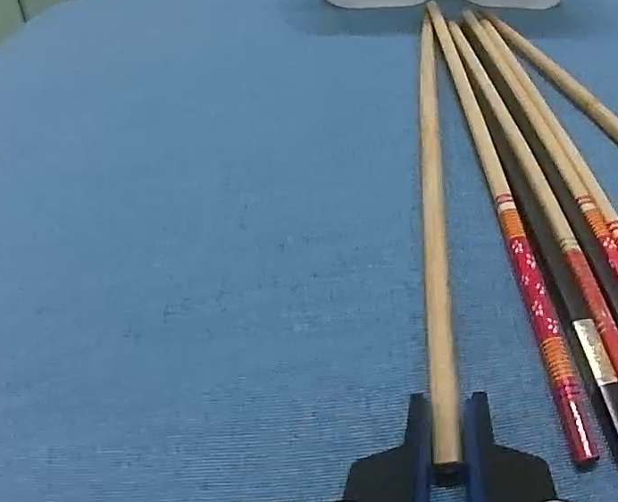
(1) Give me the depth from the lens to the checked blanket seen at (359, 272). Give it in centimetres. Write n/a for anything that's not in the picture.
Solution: n/a
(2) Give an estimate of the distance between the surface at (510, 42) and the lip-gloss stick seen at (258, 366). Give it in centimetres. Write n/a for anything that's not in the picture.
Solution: n/a
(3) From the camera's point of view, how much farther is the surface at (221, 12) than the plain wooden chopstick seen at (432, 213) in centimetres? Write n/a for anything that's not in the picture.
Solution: 13.6 cm
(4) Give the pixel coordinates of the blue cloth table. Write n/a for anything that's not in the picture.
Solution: (134, 242)
